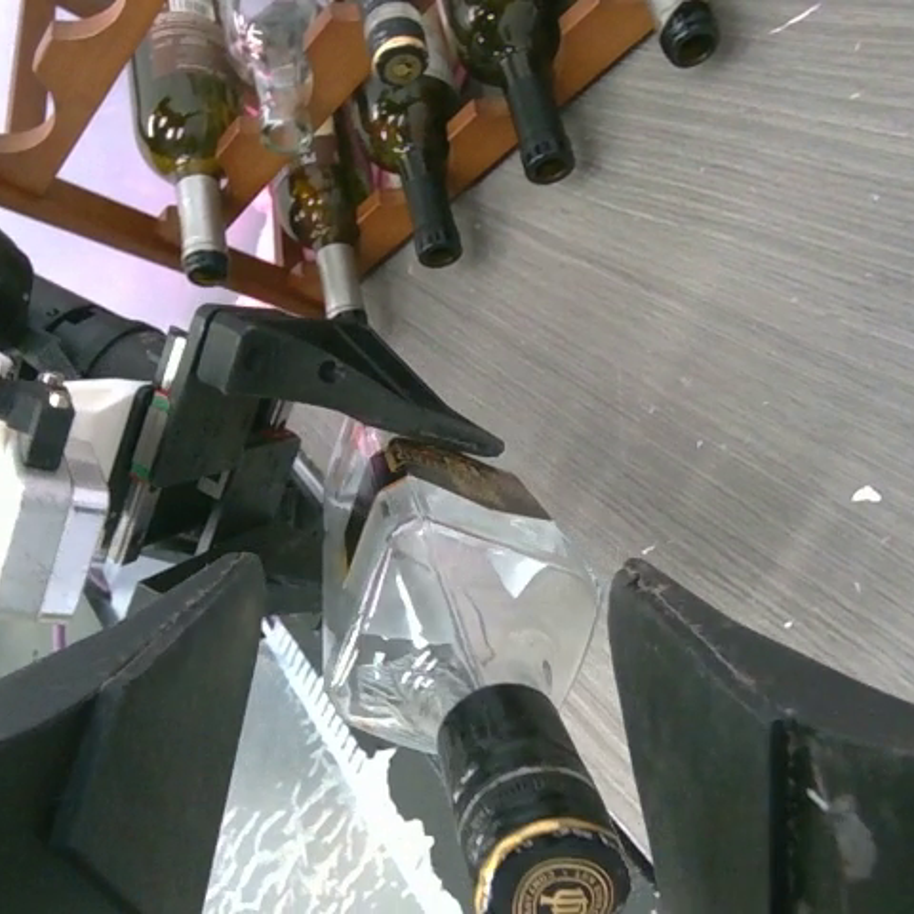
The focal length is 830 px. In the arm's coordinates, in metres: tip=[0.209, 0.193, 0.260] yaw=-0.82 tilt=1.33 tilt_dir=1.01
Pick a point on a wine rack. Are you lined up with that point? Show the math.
Wine rack: pixel (73, 52)
Where the gripper would land if lowered straight down: (906, 664)
Offset right in the picture ~ -0.268 m
Offset up in the picture ~ 0.317 m
Picture right, in the arm's axes = (cos(yaw), sin(yaw)) = (cos(-0.82), sin(-0.82)) = (0.682, -0.731)
Picture up, in the arm's axes = (-sin(yaw), cos(yaw)) = (0.731, 0.682)
Move = offset right * picture right + offset up * picture up = -0.268 * (0.682, -0.731) + 0.317 * (0.731, 0.682) = (0.049, 0.412) m
Target = tip + move = (0.209, 0.193) + (0.049, 0.412) = (0.258, 0.605) m
Length of the move = sqrt(0.049**2 + 0.412**2) = 0.415 m
Lined up (within 0.02 m)? 0.415 >= 0.02, so no
